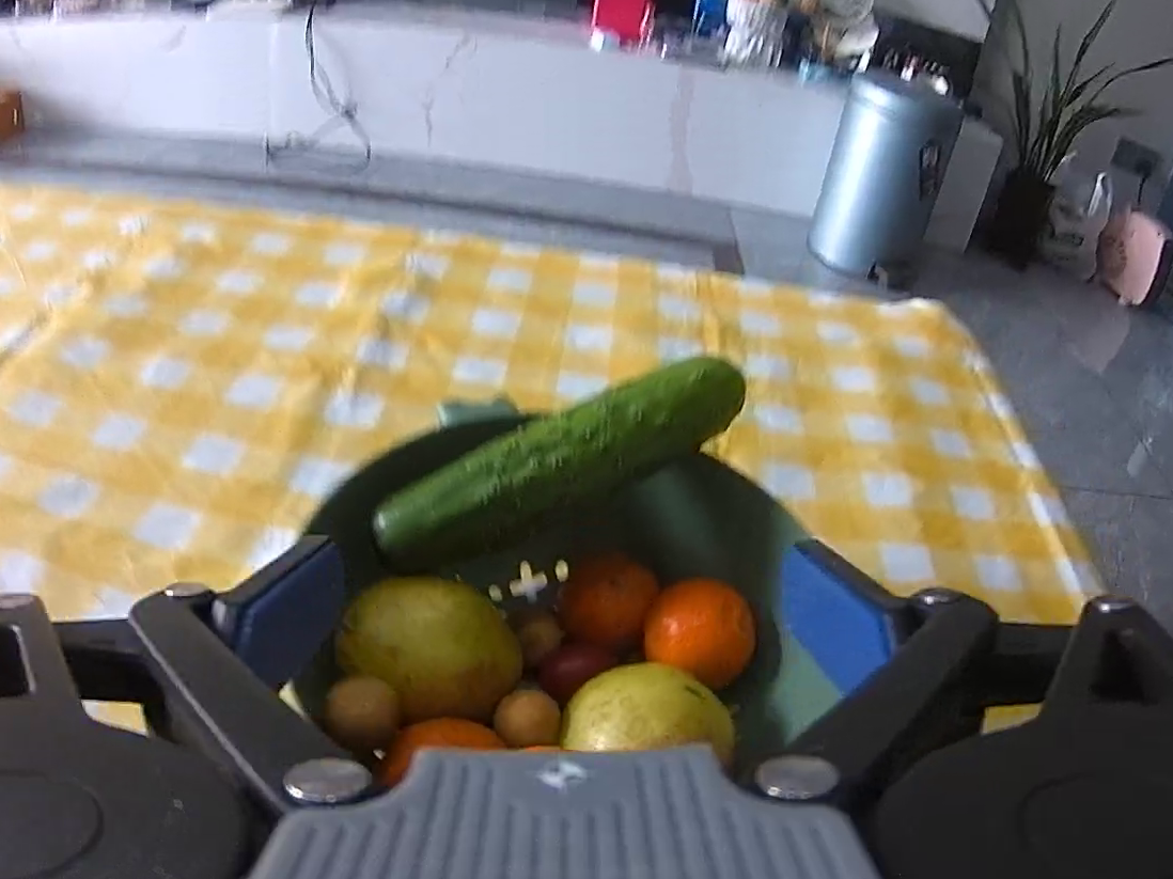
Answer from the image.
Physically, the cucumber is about 16 centimetres in length.
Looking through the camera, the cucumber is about 29 centimetres away.
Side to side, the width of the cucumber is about 4 centimetres.
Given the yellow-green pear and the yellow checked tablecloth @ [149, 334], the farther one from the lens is the yellow checked tablecloth.
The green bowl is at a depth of 32 centimetres.
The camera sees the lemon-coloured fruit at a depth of 25 centimetres.
